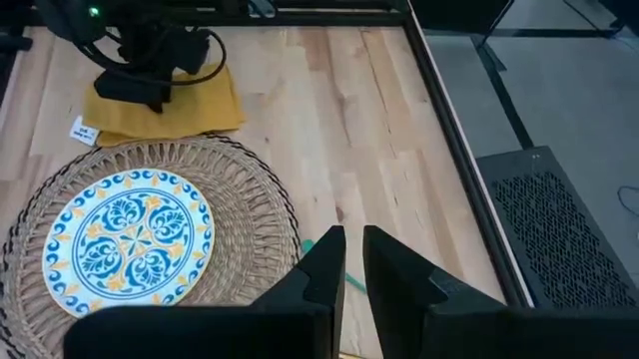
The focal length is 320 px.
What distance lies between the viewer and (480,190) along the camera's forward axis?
0.535 m

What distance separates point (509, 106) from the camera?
1.666m

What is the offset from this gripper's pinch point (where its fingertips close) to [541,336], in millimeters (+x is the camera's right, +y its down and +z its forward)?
(13, -2, -74)

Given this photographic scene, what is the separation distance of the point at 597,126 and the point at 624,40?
0.865 m

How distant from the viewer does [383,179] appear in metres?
0.536

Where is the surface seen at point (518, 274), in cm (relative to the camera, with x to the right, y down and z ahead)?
(29.7, 14.0, 48.4)

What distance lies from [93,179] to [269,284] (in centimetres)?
29.5

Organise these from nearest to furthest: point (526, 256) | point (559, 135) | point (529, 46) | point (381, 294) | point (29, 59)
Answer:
1. point (381, 294)
2. point (29, 59)
3. point (526, 256)
4. point (559, 135)
5. point (529, 46)

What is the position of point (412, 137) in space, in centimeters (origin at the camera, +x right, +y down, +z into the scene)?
(16.4, -8.0, 58.3)

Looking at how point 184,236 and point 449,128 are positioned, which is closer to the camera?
point 184,236

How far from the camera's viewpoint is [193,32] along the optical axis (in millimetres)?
454

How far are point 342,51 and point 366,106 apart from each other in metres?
0.141

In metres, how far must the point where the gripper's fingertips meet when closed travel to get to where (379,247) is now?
0.024

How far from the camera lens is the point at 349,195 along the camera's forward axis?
1.688 feet

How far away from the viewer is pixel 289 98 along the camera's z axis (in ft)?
1.907

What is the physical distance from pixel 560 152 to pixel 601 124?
1.247 ft

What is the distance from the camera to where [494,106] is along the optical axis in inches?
64.93

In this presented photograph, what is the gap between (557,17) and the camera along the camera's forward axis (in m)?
2.088

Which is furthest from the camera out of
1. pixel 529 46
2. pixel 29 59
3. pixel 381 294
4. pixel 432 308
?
pixel 529 46

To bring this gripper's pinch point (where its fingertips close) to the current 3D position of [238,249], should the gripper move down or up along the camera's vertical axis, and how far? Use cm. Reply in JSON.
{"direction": "down", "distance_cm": 7.7}

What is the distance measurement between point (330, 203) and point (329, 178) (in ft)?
0.148

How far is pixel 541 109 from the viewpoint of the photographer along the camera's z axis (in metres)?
1.691

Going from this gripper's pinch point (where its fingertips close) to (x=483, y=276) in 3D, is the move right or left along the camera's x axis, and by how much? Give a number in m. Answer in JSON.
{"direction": "right", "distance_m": 0.235}

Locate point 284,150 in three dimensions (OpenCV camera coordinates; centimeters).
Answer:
(-6.2, -5.2, 53.4)

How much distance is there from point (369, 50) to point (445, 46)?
136.3cm

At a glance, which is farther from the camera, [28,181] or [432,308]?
[28,181]

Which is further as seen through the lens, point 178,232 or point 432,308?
point 178,232
